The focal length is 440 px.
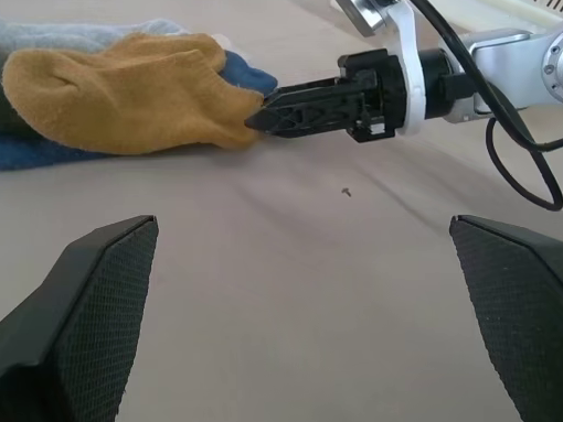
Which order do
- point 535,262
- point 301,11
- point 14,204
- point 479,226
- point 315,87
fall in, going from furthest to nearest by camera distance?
point 301,11
point 315,87
point 14,204
point 479,226
point 535,262

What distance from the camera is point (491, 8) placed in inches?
17.84

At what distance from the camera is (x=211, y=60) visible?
352 millimetres

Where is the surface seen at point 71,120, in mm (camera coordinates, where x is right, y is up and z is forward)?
(-123, 53, 246)

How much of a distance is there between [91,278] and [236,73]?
1.033ft

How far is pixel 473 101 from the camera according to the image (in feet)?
0.93

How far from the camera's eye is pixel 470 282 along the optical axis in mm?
100

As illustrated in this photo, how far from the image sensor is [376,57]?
0.27 meters

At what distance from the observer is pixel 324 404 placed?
188 mm

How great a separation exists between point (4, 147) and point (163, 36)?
17.3cm

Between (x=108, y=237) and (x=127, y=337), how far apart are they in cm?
1.9

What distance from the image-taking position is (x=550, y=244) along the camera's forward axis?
77mm

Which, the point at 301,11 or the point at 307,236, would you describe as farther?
the point at 301,11

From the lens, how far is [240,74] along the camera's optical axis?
35.6cm

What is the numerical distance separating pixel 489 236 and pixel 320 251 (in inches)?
6.59

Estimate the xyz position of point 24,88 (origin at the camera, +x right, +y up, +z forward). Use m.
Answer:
(-0.147, 0.070, 0.237)

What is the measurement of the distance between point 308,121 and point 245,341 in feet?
0.49

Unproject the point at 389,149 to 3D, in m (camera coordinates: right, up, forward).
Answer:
(0.086, 0.050, 0.352)

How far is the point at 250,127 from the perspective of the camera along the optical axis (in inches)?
11.96

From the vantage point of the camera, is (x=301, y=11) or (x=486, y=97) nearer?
(x=486, y=97)

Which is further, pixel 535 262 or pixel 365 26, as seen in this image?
pixel 365 26

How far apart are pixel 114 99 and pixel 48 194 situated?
3.04 inches

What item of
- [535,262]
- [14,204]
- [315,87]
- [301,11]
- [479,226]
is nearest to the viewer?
[535,262]
